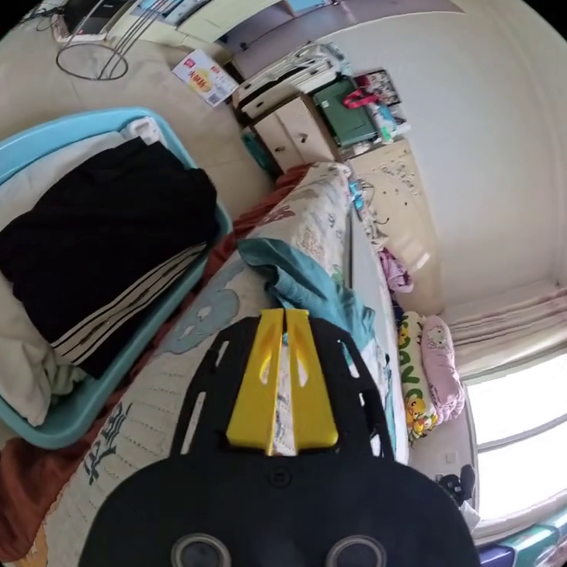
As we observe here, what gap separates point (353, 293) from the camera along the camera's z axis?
0.424 metres

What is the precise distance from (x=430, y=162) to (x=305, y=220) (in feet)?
6.139

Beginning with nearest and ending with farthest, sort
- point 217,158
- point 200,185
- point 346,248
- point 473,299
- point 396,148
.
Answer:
point 200,185, point 346,248, point 217,158, point 396,148, point 473,299

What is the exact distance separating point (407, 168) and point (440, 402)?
71.93 inches

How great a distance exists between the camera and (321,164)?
1204 mm

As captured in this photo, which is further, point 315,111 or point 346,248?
point 315,111

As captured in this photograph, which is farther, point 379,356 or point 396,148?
point 396,148

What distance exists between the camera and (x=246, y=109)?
1.236 metres

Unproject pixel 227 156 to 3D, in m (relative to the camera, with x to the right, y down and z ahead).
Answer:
(-0.307, -0.705, 1.080)

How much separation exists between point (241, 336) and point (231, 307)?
0.097 meters

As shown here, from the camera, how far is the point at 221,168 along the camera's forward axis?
3.307 ft

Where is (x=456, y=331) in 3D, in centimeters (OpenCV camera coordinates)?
(186.0, 46.7, 186.9)

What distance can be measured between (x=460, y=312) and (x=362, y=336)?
8.221ft

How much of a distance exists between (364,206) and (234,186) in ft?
2.833

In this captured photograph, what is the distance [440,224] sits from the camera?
68.52 inches

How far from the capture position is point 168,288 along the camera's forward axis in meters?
0.311

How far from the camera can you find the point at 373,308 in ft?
2.173

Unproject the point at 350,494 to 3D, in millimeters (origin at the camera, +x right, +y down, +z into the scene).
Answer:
(16, 50, 35)

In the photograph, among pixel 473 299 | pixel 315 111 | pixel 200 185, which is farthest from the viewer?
pixel 473 299

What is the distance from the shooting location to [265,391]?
72 millimetres

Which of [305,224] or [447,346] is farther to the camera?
[447,346]

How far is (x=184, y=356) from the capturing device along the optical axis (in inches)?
5.77

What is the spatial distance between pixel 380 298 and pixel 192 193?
887mm
